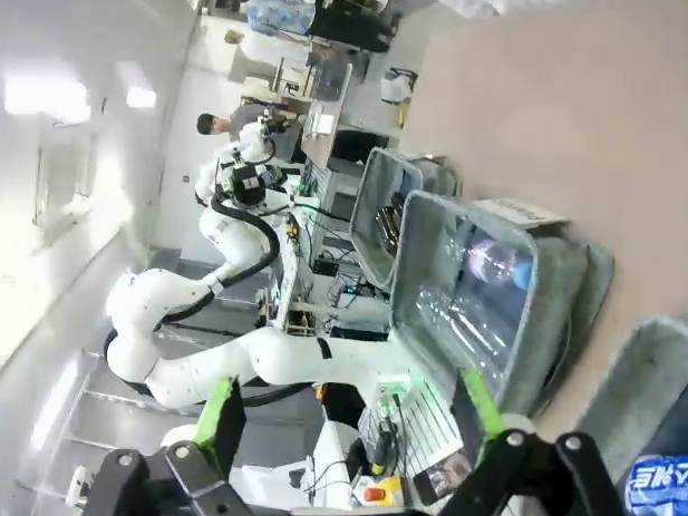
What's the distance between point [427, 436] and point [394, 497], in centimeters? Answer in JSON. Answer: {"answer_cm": 17.9}
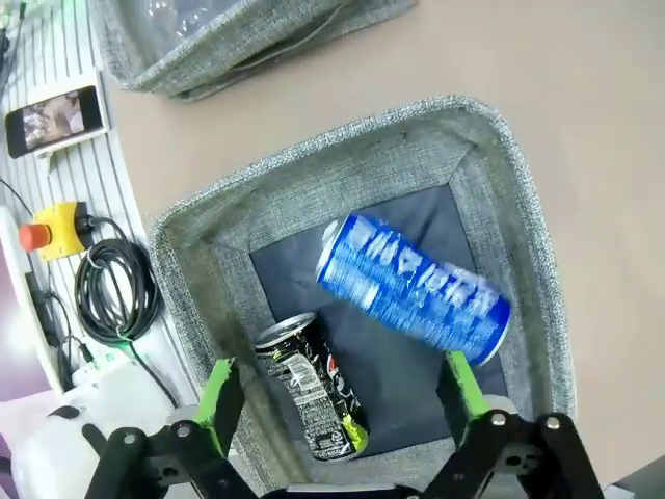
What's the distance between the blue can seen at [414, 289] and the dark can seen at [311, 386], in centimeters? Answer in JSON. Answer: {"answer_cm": 10.1}
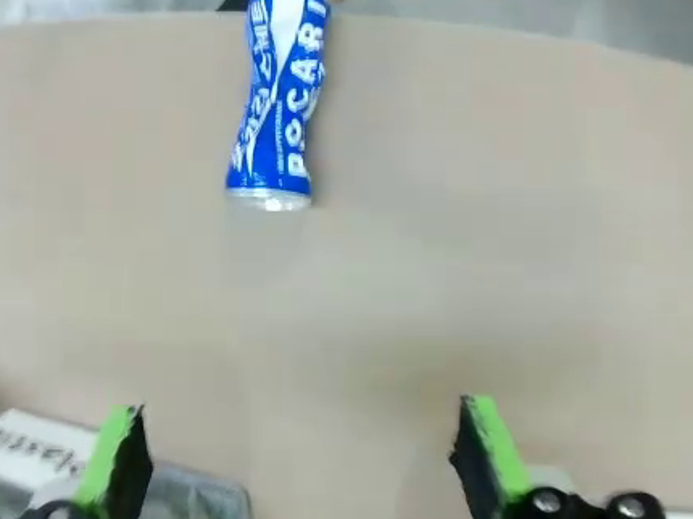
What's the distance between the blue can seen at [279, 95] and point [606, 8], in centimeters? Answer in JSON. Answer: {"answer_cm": 114.3}
